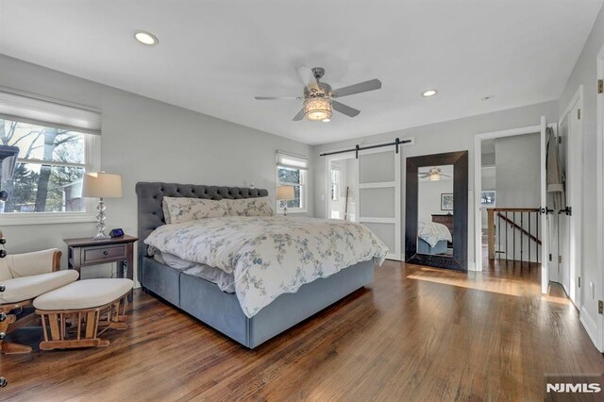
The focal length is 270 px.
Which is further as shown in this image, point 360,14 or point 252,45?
point 252,45

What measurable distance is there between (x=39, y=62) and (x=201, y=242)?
2449 millimetres

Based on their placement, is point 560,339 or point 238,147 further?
point 238,147

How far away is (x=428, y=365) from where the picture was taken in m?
1.76

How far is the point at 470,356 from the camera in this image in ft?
6.09

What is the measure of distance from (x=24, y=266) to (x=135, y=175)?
56.5 inches

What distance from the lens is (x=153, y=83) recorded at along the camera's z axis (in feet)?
10.1

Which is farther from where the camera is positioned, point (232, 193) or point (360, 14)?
point (232, 193)

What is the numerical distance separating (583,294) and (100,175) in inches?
186

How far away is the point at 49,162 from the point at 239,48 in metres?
2.34

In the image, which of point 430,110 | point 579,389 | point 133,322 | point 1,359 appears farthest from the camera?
point 430,110

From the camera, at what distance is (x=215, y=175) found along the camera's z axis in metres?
4.29

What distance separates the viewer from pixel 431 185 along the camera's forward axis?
4656mm

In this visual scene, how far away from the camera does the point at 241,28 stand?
2090 millimetres

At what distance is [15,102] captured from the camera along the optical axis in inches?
100

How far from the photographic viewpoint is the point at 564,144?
318 centimetres

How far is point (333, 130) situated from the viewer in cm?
505

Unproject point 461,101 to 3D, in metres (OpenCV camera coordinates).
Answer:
(2.18, -1.36, 3.62)

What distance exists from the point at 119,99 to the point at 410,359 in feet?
13.2

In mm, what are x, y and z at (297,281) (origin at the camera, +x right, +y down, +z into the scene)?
(-34, 643, 2123)

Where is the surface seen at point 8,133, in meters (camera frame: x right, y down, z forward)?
(-2.83, -0.65, 2.56)

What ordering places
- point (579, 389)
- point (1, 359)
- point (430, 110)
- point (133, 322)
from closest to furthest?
1. point (579, 389)
2. point (1, 359)
3. point (133, 322)
4. point (430, 110)

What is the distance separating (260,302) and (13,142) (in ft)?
9.63
